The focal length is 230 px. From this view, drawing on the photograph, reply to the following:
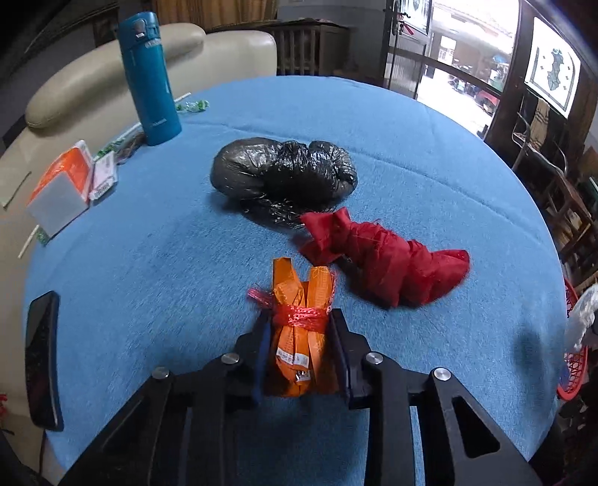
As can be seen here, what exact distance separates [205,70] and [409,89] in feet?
6.227

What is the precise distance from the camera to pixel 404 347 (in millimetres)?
126

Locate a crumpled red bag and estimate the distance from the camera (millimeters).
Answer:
[388, 258], 120 millimeters

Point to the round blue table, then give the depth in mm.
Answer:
[392, 123], 311 mm

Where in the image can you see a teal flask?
(149,79)

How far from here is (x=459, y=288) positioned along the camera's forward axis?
0.485 ft

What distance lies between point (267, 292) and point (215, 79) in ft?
2.331

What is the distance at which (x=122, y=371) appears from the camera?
4.33 inches

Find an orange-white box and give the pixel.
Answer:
(61,187)

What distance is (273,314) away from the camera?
10.8cm

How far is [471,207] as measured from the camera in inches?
7.96

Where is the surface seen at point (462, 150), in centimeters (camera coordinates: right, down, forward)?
(28.0, -18.3, 28.7)

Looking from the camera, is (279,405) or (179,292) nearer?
(279,405)

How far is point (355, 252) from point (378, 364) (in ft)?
0.244

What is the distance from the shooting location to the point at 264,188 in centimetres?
17.0

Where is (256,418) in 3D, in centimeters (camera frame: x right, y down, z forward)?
(-2.3, 9.0, 10.4)

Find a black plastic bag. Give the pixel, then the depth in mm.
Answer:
(284,168), 159 mm

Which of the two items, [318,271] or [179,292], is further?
[179,292]

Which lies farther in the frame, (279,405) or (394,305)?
(394,305)

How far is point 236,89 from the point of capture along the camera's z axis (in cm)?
43.5

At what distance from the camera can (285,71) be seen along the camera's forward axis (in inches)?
61.36

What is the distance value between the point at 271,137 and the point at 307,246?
0.597 ft

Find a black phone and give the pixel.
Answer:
(41, 359)
